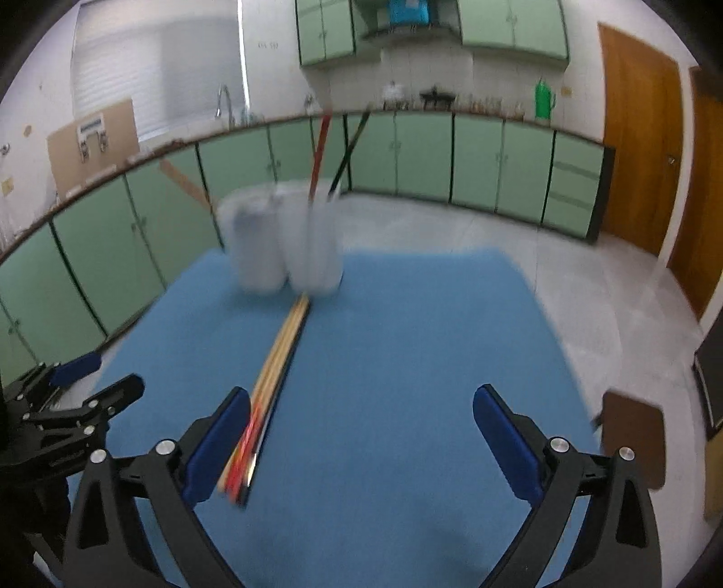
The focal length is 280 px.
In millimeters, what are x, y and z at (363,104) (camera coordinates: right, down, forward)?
(9, -2052, 2254)

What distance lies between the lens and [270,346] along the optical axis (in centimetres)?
27.1

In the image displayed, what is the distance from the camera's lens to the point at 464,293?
319 mm

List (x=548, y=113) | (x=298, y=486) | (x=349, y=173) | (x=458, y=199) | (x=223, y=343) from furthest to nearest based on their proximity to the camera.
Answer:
(x=349, y=173)
(x=458, y=199)
(x=548, y=113)
(x=223, y=343)
(x=298, y=486)

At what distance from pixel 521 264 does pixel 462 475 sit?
4.690ft

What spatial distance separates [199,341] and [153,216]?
1.23 m

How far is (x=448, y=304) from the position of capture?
306 millimetres

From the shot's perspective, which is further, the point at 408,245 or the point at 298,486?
the point at 408,245

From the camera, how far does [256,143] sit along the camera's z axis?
1363mm

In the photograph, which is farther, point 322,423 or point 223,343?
point 223,343

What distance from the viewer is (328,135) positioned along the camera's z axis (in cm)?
188.1

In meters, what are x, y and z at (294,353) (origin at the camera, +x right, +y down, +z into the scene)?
(-0.065, 0.044, 0.261)

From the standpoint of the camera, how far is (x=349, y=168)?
2254mm

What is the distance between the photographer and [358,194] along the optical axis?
234.8 centimetres

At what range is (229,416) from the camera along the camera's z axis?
84mm

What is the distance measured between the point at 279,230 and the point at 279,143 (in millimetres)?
1635

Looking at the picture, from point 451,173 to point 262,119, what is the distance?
5.192 ft
